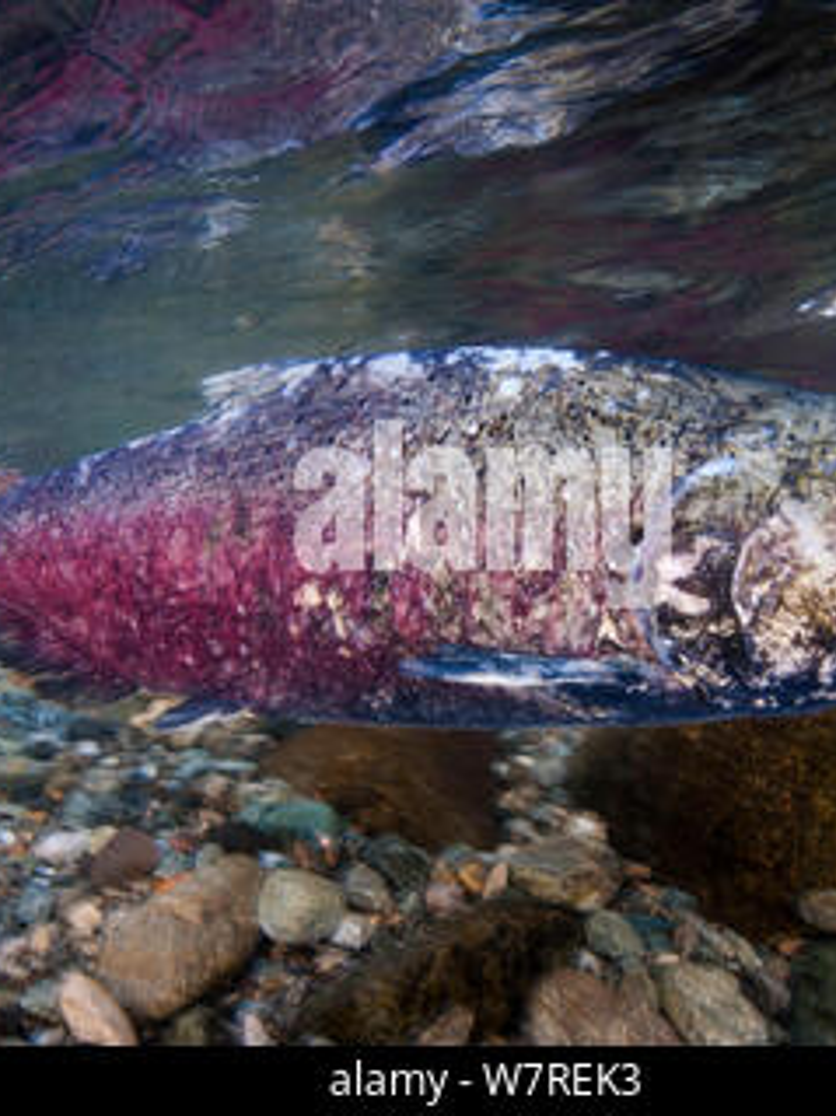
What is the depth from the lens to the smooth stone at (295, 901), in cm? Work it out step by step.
Opposite edges: (256, 907), (346, 907)
Physical size parallel to the image plane: about 32.5 cm
Size in the image = 346 - 256 = 90 px
Focal length: about 660 px
Distance = focal length * physical size / size in the image = 660 * 32.5 / 90 = 238.3 cm
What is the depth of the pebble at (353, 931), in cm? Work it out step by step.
Opposite edges: (333, 931), (376, 931)
Physical size parallel to the image plane: about 15.8 cm
Size in the image = 376 - 333 = 43 px
Distance = focal length * physical size / size in the image = 660 * 15.8 / 43 = 242.5 cm
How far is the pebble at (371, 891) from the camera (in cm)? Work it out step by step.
Opposite edges: (343, 888), (389, 888)
Physical size parallel to the image plane: about 18.1 cm
Size in the image = 389 - 343 = 46 px
Distance = focal length * physical size / size in the image = 660 * 18.1 / 46 = 259.7 cm
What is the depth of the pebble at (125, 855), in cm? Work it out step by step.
Opposite edges: (91, 859), (160, 859)
Physical size parallel to the image plane: about 27.8 cm
Size in the image = 160 - 91 = 69 px
Distance = focal length * physical size / size in the image = 660 * 27.8 / 69 = 265.9 cm
